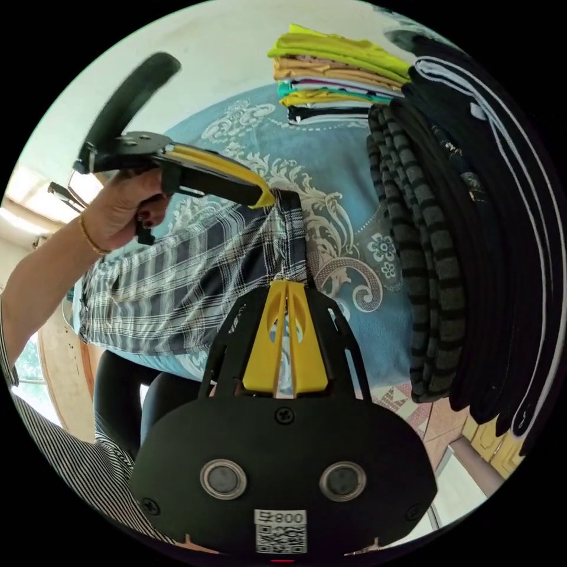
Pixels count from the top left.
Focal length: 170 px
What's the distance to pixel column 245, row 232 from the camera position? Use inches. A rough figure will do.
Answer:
11 in
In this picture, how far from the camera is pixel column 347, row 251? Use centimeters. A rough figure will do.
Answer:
23 cm
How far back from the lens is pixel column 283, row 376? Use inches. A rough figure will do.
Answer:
9 in
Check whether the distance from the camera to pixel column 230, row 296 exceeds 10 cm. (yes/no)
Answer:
yes
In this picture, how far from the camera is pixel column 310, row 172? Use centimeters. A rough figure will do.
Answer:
27 cm
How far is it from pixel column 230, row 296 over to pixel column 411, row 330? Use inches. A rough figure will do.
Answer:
11 in
